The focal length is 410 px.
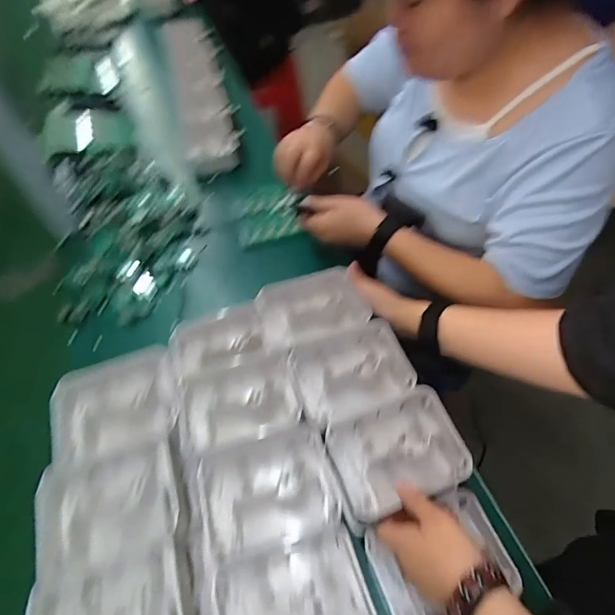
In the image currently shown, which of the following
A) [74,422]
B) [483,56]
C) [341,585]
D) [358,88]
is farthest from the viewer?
[358,88]

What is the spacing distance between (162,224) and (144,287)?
0.118 m

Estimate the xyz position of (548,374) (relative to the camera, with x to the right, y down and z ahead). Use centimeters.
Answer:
(22.5, 6.3, 38.4)

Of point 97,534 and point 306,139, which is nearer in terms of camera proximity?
point 97,534

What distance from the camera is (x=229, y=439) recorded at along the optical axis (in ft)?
1.420

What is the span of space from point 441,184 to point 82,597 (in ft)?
2.065

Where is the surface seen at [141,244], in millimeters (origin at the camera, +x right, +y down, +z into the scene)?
(-267, -101, 660)

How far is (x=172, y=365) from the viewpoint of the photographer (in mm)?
502

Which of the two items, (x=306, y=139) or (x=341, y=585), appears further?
(x=306, y=139)

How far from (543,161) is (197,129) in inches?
25.42

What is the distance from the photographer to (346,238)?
615mm

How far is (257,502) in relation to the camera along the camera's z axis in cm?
41.1

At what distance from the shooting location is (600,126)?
45.9cm

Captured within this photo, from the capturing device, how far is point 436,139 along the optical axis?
61.5cm

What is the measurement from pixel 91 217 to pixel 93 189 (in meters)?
0.050

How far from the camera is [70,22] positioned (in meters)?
1.070

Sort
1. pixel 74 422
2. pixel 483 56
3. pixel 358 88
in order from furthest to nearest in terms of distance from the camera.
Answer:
pixel 358 88 > pixel 483 56 > pixel 74 422

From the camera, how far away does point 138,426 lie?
447mm

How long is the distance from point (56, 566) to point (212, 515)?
14.4 centimetres

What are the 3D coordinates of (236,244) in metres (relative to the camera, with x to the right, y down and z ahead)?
(-0.121, -0.107, 0.698)

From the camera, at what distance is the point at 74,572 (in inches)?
14.74

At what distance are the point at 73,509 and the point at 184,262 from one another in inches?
14.93
